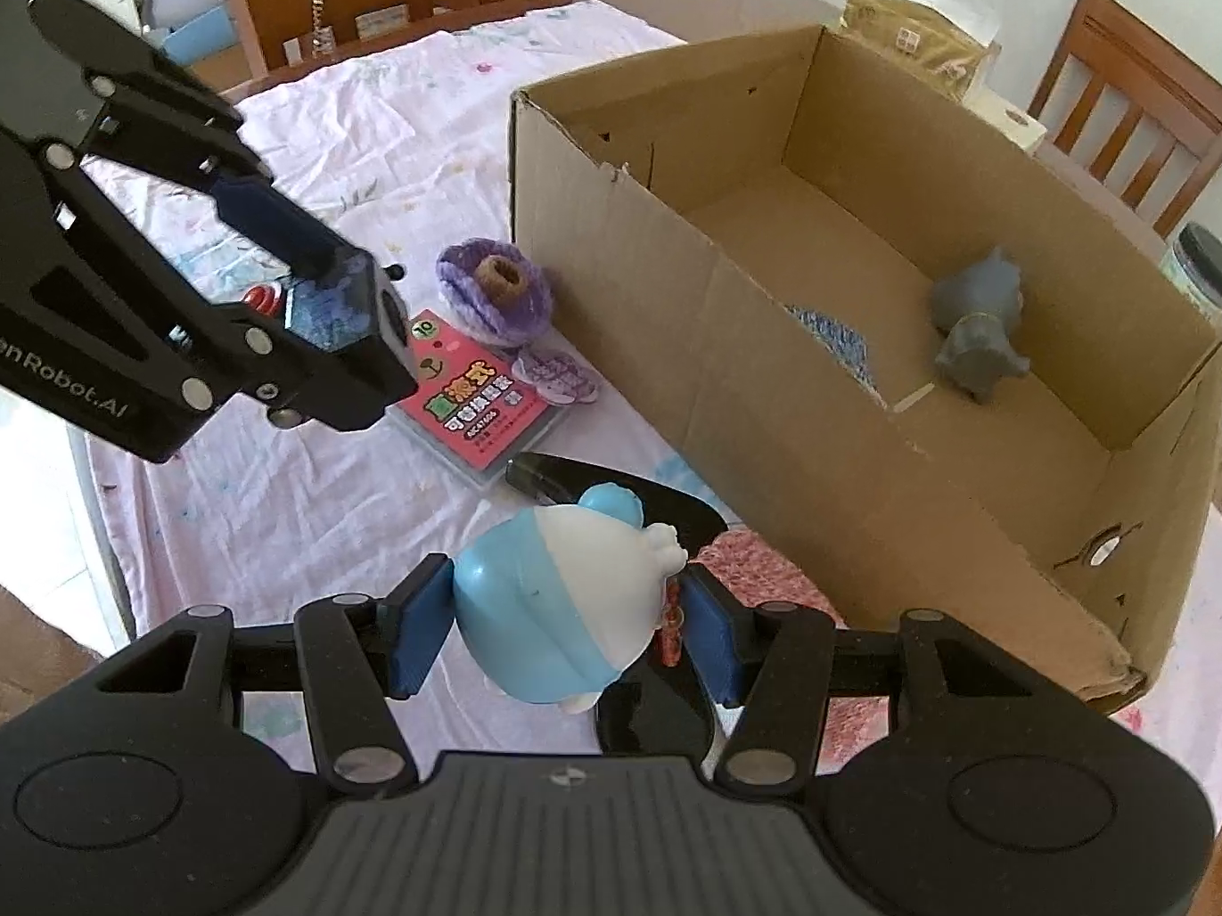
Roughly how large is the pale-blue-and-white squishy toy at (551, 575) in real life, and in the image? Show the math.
Real size: about 3.8 cm
Endpoints: (497, 525), (638, 656)
Apparent size = sqrt((638 - 497)^2 + (656 - 525)^2) = 192 px
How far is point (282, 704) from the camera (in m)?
0.203
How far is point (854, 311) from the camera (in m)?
0.323
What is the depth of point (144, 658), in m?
0.071
